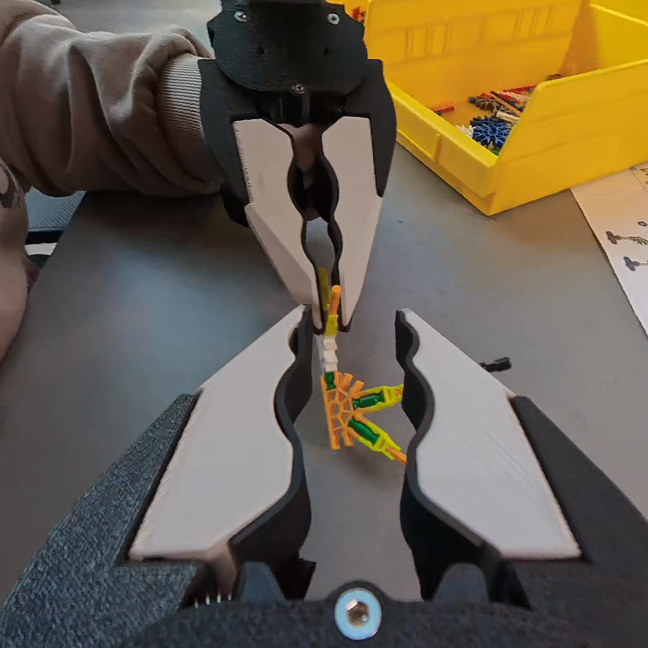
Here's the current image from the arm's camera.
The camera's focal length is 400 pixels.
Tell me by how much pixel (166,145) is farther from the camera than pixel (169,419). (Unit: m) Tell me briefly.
Approximately 0.22 m.
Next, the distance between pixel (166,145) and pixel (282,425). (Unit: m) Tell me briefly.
Around 0.29 m.
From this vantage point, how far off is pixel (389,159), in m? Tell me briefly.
It's 0.20 m away.
